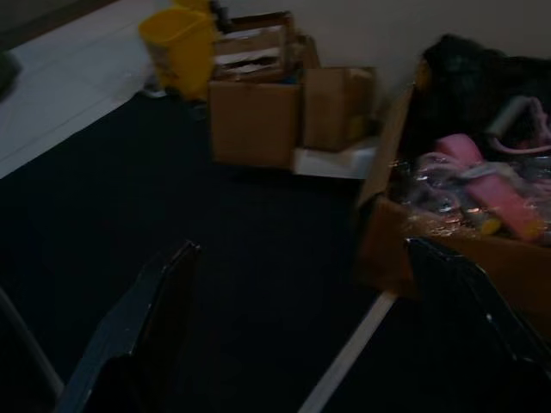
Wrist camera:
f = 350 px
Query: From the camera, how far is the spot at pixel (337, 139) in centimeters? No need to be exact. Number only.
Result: 94
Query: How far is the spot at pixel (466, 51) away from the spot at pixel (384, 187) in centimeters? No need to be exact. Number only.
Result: 36
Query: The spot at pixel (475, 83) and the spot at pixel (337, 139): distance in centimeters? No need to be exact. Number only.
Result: 35
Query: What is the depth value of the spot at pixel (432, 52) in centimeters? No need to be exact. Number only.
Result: 76
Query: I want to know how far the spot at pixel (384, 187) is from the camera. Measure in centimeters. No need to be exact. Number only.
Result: 63
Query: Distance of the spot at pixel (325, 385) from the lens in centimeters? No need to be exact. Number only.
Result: 75
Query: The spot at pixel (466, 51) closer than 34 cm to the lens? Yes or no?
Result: no
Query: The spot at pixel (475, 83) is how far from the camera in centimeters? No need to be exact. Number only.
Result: 70
